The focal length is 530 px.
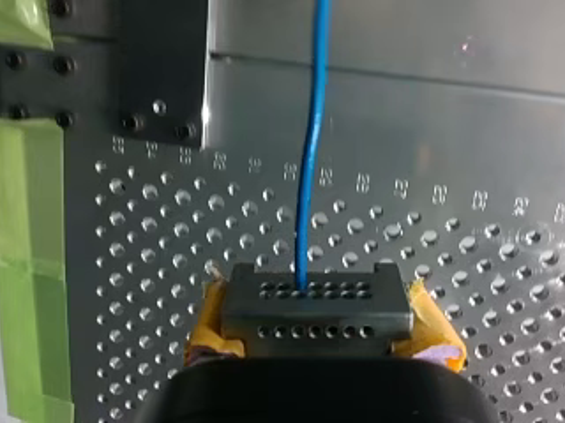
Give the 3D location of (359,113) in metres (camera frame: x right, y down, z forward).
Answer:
(0.039, -0.050, 0.271)

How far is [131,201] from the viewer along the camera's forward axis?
315 mm

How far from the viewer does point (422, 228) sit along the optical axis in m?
0.278

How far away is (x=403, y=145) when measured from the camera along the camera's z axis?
0.270m

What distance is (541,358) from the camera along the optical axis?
282 mm

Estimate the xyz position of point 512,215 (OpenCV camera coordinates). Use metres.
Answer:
(0.117, 0.002, 0.266)

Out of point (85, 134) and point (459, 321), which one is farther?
point (85, 134)

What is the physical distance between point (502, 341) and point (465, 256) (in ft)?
0.177

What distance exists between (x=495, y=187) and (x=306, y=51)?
0.117 metres

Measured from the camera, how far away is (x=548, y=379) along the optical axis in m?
0.285

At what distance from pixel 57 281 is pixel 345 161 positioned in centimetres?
19.8

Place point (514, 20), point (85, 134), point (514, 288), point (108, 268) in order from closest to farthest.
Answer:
point (514, 20)
point (514, 288)
point (85, 134)
point (108, 268)

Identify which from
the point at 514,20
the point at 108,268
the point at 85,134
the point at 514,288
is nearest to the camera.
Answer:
the point at 514,20

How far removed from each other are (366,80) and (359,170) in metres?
0.046

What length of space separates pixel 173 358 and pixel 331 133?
17.5cm

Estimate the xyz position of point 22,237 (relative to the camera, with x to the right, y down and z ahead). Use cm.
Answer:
(-16.1, 1.6, 33.8)

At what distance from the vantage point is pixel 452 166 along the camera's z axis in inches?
10.50

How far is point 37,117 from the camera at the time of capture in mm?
313

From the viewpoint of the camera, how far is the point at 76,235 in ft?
1.080

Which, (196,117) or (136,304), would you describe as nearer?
(196,117)

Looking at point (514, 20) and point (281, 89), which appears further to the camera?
point (281, 89)

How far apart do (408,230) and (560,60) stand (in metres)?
0.107

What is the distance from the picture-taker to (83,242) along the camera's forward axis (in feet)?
1.080
